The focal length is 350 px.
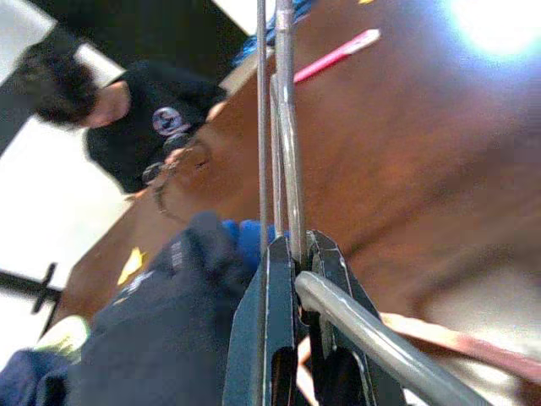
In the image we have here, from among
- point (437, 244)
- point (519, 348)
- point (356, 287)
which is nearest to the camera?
point (356, 287)

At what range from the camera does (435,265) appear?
0.679 feet

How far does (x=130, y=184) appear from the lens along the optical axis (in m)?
1.092

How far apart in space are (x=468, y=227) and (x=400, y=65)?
177 mm

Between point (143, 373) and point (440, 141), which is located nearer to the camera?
point (143, 373)

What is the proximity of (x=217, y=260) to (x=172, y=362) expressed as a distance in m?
0.066

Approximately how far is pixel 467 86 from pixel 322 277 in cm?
24.4

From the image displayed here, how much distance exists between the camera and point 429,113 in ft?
0.865

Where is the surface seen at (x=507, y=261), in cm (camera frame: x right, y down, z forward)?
(12.5, 3.0, 18.0)

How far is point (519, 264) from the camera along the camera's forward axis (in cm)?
17.6

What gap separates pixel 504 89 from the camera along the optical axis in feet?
0.740

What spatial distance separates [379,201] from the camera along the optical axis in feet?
0.851

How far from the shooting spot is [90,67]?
914mm

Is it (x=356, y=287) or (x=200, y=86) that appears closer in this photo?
(x=356, y=287)

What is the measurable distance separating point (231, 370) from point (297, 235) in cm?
3.9

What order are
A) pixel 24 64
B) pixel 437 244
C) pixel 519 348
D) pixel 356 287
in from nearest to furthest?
pixel 356 287
pixel 519 348
pixel 437 244
pixel 24 64

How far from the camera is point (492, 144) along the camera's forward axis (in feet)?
0.706

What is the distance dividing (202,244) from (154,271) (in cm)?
3.8

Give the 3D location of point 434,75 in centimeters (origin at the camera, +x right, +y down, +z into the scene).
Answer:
(13.3, -10.4, 27.7)

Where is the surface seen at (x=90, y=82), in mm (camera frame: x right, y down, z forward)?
(-461, -312, 887)

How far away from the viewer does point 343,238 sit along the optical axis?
0.879 feet

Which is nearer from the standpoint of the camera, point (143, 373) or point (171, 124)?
point (143, 373)

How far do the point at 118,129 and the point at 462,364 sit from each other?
1.033 meters
